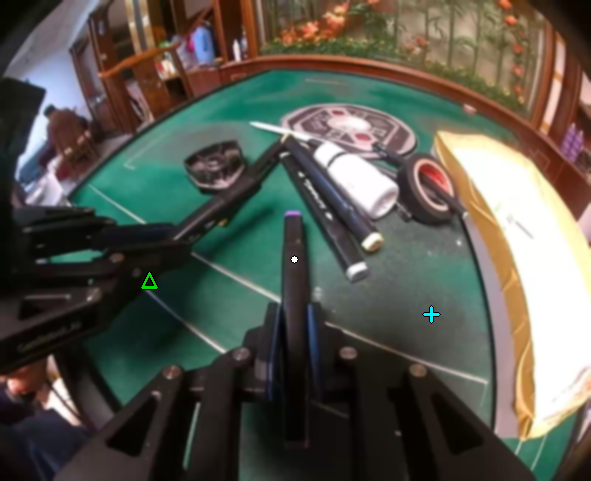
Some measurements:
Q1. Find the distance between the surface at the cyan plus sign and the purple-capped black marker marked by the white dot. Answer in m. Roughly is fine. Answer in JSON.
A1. {"result_m": 0.10}

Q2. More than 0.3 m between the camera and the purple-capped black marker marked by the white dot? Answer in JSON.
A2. {"result": false}

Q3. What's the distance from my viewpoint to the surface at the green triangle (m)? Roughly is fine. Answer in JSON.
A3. {"result_m": 0.11}

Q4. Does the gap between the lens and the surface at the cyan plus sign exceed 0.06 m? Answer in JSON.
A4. {"result": true}

